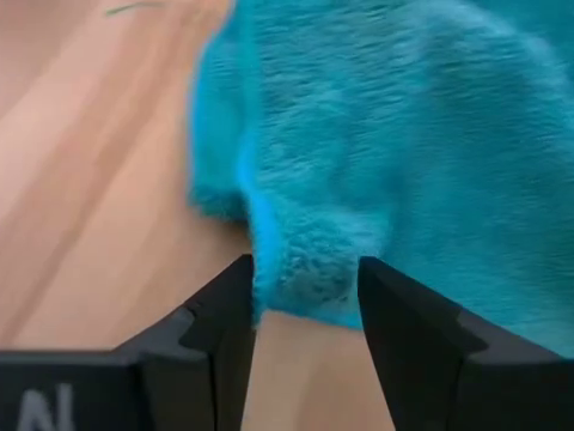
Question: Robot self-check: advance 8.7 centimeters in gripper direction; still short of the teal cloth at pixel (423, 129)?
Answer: no

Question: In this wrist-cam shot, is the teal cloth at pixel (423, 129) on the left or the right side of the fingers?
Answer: right

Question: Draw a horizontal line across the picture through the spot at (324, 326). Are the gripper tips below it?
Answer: no

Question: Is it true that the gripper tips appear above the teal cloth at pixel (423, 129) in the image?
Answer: no

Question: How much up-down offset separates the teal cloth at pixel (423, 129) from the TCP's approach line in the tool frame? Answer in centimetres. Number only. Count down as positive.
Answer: -3.6

